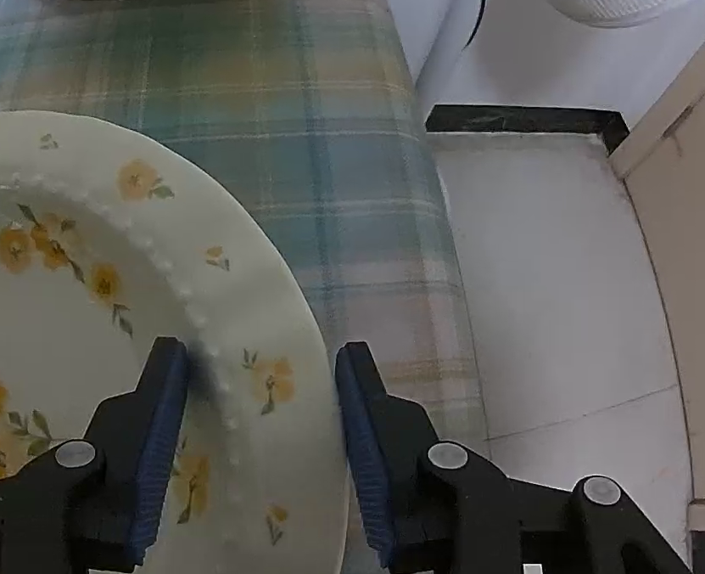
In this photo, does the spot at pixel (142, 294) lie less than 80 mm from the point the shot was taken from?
Nope
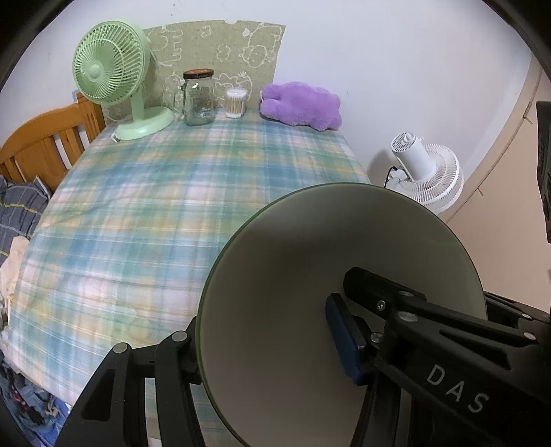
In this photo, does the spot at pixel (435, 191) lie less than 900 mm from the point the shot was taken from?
Yep
